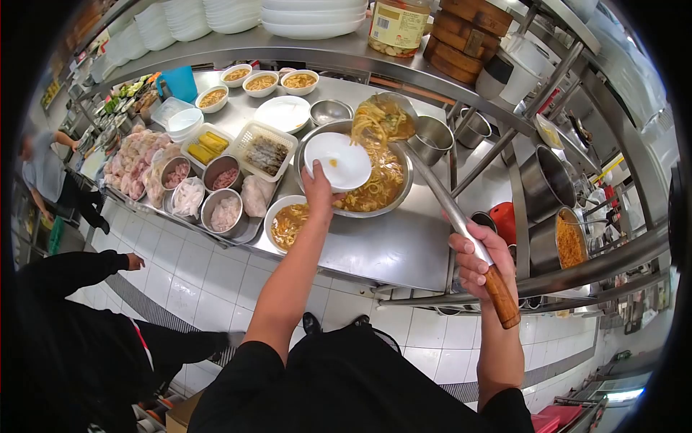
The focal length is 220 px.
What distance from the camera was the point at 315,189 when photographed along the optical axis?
464 mm

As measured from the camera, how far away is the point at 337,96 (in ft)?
3.048

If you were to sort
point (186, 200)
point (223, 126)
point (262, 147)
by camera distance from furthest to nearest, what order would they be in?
1. point (223, 126)
2. point (262, 147)
3. point (186, 200)

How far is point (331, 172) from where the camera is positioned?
571 mm

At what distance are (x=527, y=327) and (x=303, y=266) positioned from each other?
2336mm

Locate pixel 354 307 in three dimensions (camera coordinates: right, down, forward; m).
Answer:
(0.033, 0.606, 1.401)

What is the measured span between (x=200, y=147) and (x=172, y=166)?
13.4cm

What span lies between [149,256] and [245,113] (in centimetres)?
158.5

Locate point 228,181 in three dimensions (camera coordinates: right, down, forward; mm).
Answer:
(-411, -119, 667)

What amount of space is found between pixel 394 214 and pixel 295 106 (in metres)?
0.616

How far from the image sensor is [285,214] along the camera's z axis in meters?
0.649

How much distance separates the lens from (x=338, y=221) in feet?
2.267

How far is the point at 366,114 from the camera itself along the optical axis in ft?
1.391

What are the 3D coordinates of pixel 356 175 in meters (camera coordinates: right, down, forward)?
(0.019, -0.104, 0.556)

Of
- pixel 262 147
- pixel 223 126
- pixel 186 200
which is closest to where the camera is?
pixel 186 200

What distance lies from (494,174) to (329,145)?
32.03 inches

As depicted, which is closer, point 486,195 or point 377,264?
point 377,264

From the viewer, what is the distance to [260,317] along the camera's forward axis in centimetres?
31.9

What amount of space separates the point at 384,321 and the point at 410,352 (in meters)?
0.301

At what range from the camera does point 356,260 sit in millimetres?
657

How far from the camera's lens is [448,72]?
33.4 centimetres

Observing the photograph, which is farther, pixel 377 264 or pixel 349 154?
pixel 377 264

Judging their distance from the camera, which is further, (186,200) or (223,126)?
(223,126)
